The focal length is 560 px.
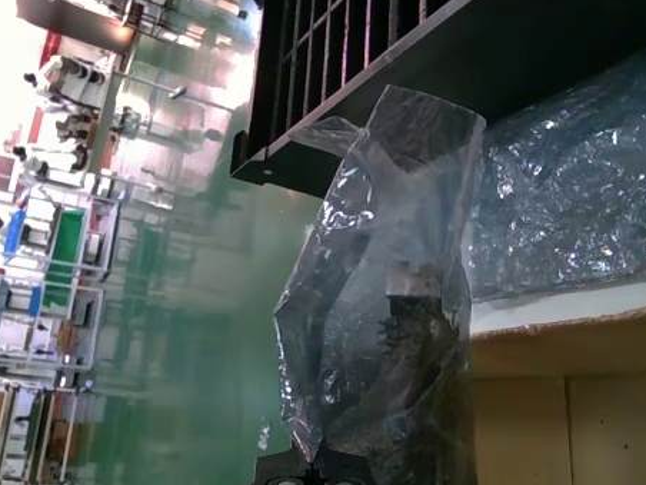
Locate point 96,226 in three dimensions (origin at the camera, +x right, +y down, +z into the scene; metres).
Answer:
(-2.777, -0.193, 6.707)

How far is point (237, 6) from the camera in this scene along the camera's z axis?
441.9 centimetres

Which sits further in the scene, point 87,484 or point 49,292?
point 49,292

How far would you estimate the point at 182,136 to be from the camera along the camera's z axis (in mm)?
5120

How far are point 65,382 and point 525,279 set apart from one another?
6.71 m

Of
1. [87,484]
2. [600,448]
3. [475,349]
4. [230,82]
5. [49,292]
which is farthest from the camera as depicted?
[49,292]

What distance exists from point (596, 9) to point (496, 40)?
0.212 feet

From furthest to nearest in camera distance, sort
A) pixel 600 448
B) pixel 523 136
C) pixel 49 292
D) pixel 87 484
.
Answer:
pixel 49 292
pixel 87 484
pixel 523 136
pixel 600 448

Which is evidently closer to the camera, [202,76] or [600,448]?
[600,448]

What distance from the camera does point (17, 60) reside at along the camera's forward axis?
711.1cm

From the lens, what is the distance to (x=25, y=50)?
7.15 m

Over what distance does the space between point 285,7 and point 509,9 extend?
429 millimetres

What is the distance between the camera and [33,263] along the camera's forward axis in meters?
6.43

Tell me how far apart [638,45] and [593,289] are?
0.18m

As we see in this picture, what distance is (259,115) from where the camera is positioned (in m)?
0.69

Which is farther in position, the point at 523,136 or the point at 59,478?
the point at 59,478

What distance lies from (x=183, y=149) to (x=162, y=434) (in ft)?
8.05

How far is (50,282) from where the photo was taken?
6.35m

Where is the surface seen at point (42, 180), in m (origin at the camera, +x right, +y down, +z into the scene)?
(-3.324, -0.729, 6.417)

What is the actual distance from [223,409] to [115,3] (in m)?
5.64

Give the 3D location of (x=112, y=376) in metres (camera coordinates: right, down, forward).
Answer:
(-2.139, 1.364, 5.557)

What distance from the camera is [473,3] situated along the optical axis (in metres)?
0.37

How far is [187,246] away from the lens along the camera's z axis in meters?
4.33
